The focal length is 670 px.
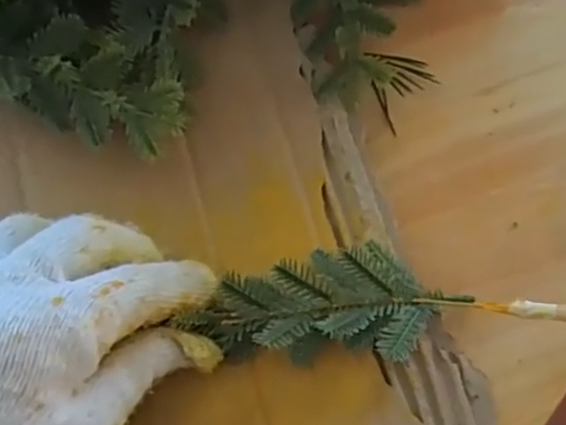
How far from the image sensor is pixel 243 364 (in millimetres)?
278

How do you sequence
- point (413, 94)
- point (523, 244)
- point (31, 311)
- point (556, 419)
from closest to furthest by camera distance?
1. point (31, 311)
2. point (523, 244)
3. point (413, 94)
4. point (556, 419)

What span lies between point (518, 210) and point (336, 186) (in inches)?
3.40

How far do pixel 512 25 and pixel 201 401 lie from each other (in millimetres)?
245

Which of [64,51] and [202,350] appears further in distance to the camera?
[64,51]

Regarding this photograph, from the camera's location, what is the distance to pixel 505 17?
0.35 meters

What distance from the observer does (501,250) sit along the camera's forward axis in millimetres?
298

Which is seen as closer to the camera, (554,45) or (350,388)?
(350,388)

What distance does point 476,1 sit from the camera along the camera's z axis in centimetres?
35.7

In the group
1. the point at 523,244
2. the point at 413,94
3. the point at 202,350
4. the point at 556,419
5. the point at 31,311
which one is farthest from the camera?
the point at 556,419

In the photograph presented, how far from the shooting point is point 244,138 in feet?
1.05

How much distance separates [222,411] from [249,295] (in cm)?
4.9

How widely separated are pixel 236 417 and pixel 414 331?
0.265 feet

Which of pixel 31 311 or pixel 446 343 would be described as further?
pixel 446 343

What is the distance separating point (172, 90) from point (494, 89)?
0.16 meters

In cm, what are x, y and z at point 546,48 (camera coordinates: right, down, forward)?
(13.7, -8.5, 34.0)

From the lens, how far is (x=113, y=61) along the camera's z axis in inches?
11.61

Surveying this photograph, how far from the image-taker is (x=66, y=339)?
0.720 ft

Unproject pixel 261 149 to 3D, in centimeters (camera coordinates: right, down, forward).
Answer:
(-0.9, -2.8, 31.6)

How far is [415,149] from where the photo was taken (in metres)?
0.32

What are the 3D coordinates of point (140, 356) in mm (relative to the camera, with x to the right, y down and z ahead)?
(-52, 54, 253)

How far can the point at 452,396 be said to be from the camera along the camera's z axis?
0.875ft

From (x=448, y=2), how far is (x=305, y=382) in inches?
8.46
